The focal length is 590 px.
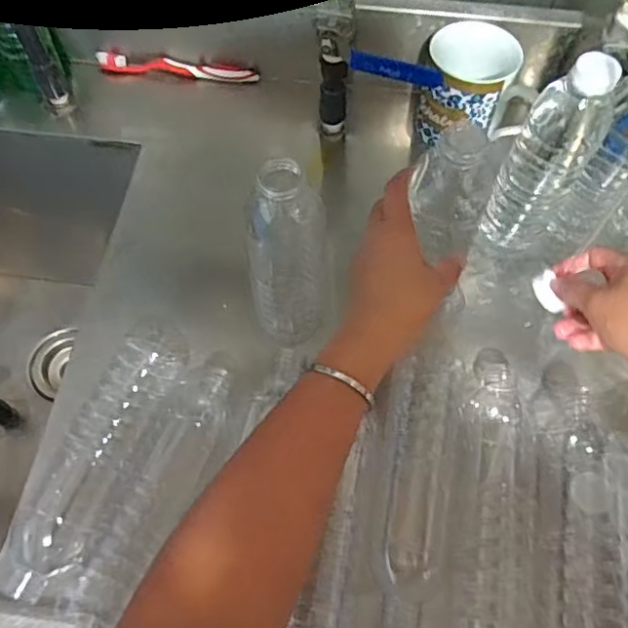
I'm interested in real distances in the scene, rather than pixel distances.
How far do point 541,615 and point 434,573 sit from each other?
7.6 centimetres

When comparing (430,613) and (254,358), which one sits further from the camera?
(254,358)

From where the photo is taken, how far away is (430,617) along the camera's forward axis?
16.56 inches

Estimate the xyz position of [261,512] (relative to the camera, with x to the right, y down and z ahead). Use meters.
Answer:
(-0.028, 0.107, 0.319)

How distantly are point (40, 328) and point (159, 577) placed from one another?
0.831 m

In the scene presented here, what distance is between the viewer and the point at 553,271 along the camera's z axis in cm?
47.1

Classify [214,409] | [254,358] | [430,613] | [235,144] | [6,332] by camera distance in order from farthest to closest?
1. [6,332]
2. [235,144]
3. [254,358]
4. [214,409]
5. [430,613]

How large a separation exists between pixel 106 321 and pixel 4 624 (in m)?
0.250

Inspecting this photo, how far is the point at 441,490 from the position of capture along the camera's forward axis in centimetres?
44.8

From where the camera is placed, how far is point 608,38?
0.516 metres

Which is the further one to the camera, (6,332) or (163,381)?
(6,332)

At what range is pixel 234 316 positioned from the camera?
558 mm

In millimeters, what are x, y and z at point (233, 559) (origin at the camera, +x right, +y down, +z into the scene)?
(-41, 125, 302)

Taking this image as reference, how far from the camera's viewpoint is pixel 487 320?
55.6cm

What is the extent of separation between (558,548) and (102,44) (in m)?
0.712

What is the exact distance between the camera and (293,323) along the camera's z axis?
54.7 centimetres

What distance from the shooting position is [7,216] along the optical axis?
1011mm

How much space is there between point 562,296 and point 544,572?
20.3 centimetres

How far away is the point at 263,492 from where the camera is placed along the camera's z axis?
32.6cm

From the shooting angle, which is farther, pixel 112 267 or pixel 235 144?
pixel 235 144

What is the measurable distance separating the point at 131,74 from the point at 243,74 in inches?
5.21

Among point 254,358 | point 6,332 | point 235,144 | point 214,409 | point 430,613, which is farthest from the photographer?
point 6,332

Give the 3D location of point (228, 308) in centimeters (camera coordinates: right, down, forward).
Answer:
(-8.0, -0.5, 55.8)
